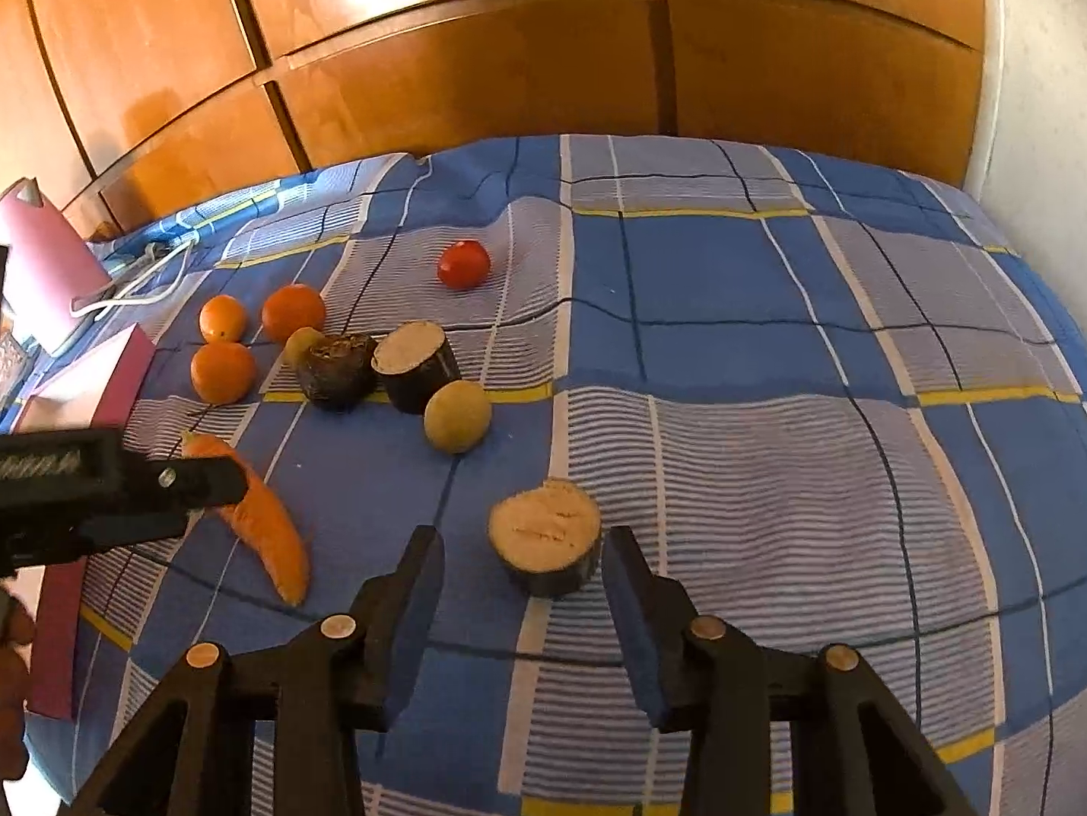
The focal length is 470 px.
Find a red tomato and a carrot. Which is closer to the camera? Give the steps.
Red tomato: at (465, 260), depth: about 24.8 cm
Carrot: at (259, 518), depth: about 15.9 cm
Compare the depths: 15.9 < 24.8
Closer to the camera: carrot
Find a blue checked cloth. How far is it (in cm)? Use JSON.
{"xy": [842, 419], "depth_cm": 16.0}
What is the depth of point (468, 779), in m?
0.103
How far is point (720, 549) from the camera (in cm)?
13.7
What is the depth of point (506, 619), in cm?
13.4
